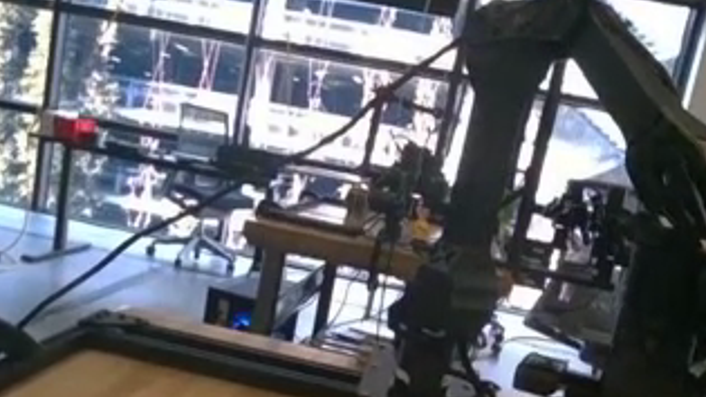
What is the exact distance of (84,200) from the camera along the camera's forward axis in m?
4.750

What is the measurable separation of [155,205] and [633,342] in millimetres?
4418

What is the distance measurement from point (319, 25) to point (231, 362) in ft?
13.622

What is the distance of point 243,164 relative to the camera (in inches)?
174.19

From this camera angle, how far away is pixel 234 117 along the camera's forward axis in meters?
4.737

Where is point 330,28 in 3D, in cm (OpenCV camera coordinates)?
(-14.5, -105.4, 472.3)

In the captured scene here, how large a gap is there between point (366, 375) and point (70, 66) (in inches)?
181.11

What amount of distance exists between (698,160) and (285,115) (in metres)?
4.299

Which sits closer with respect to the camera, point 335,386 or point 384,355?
point 335,386

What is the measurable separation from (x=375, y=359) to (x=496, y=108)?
12.70 inches

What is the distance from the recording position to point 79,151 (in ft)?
15.495

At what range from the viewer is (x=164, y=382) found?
712 mm

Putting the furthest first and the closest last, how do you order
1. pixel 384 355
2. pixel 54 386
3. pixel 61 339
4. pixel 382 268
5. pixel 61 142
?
pixel 61 142 > pixel 382 268 > pixel 384 355 > pixel 61 339 > pixel 54 386

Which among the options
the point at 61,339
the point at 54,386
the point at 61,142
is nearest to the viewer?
the point at 54,386

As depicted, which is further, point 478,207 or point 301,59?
point 301,59

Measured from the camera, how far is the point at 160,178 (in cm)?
468.2

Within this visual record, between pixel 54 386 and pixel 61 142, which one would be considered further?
pixel 61 142

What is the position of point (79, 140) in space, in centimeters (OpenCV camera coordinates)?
(-174.8, -36.2, 468.2)

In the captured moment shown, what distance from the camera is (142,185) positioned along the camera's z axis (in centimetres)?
470.2

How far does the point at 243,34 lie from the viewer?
186.94 inches

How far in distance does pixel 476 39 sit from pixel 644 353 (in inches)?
12.95

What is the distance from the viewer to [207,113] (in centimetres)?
477.0

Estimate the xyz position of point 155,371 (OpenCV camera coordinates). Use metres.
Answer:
(-0.206, 0.180, 0.737)
